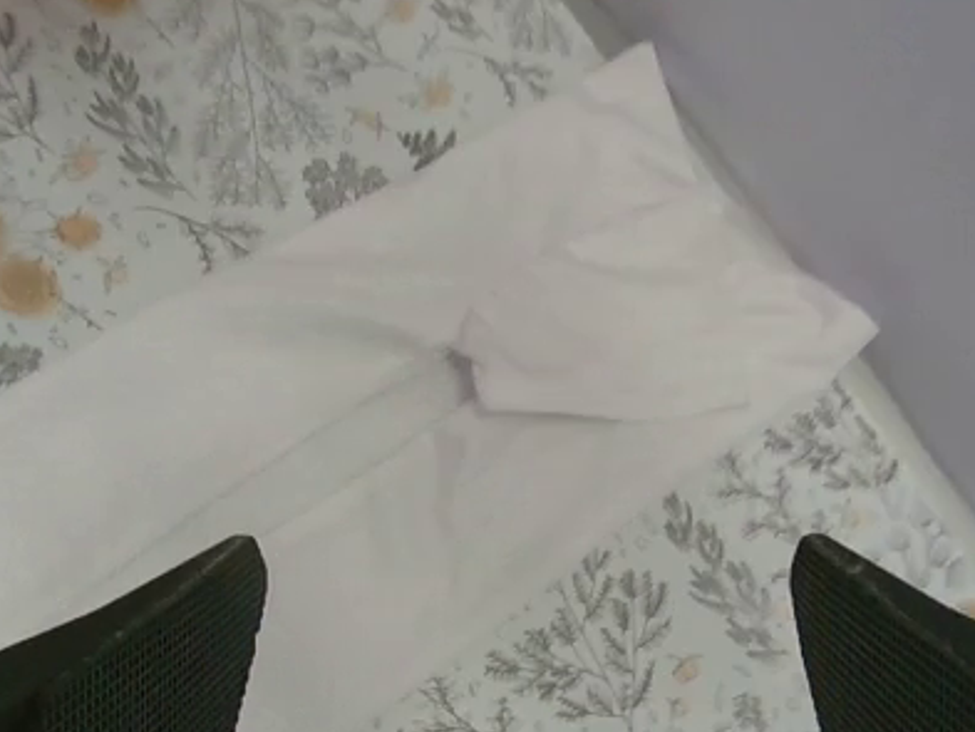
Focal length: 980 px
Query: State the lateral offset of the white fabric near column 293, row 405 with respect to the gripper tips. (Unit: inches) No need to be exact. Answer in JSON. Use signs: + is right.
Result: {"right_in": -5}
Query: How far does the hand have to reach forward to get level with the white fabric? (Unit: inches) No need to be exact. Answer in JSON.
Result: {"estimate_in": 10}
